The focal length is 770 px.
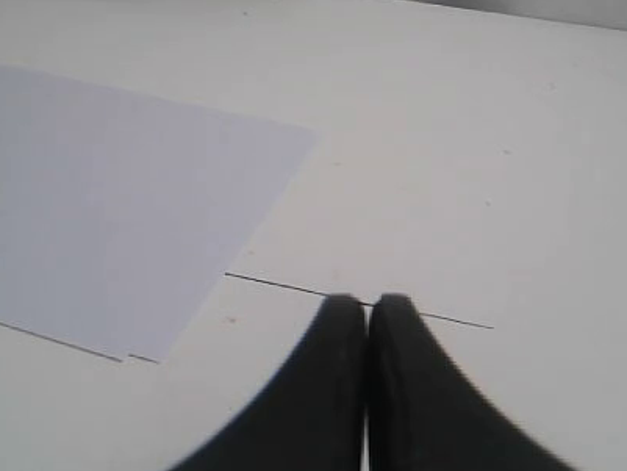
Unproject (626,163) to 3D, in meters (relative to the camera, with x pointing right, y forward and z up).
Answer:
(0.203, 0.489, 0.046)

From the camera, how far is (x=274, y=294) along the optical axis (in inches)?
15.25

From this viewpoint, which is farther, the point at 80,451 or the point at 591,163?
the point at 591,163

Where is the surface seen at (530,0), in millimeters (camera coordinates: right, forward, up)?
(189, 649, 204)

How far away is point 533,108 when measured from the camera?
541 mm

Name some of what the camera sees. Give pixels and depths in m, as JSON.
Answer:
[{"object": "paper", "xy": [61, 191], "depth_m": 0.448}]

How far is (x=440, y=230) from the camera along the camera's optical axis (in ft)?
1.41

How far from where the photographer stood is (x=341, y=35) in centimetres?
62.4

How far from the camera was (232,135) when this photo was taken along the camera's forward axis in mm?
500

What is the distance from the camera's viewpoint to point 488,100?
1.795ft

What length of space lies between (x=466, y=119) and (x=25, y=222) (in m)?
0.29

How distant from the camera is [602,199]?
0.46m

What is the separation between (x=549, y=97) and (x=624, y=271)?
0.19 metres

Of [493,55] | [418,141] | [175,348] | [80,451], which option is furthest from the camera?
[493,55]

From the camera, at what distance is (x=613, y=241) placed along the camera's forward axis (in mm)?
427

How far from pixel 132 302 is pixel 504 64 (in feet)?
1.18

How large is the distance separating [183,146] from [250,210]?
8.0cm

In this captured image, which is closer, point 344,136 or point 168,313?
point 168,313
